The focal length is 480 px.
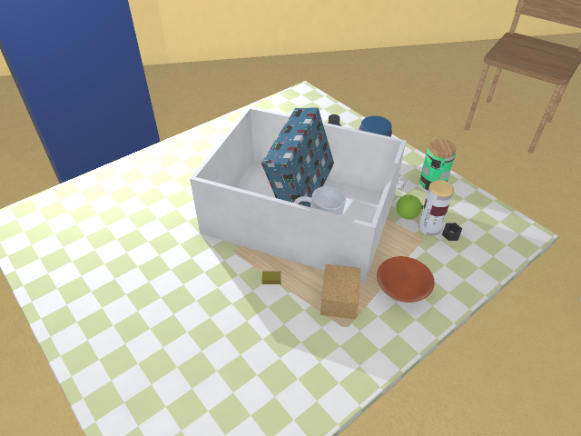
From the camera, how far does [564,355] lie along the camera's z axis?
187.5 centimetres

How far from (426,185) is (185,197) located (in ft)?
2.02

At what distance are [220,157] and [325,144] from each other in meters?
0.25

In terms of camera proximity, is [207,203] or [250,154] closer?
[207,203]

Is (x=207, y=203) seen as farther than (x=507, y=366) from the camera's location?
No

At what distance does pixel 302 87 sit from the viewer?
5.286 feet

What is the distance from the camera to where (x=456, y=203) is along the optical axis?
122.1 cm

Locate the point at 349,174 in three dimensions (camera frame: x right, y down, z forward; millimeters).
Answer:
(152, -110, 1239)

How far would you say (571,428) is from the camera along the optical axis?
5.512 ft

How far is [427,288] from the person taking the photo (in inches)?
39.86

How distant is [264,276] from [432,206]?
0.40 metres

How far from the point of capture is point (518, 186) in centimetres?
257.0

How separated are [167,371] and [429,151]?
2.557 feet

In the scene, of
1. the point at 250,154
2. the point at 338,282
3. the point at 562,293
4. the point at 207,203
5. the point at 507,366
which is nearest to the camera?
the point at 338,282

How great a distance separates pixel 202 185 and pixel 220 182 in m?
0.13

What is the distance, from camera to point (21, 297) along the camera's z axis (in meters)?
1.01

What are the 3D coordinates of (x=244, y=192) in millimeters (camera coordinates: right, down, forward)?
(-94, -53, 993)

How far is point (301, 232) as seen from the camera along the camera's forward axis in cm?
100.7

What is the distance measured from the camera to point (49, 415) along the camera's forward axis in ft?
5.59

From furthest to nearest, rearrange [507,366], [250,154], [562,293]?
[562,293]
[507,366]
[250,154]

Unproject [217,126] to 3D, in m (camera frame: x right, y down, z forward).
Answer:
(-0.219, -0.273, 1.451)

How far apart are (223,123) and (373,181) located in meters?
0.51

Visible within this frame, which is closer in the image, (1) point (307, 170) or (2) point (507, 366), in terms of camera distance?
(1) point (307, 170)
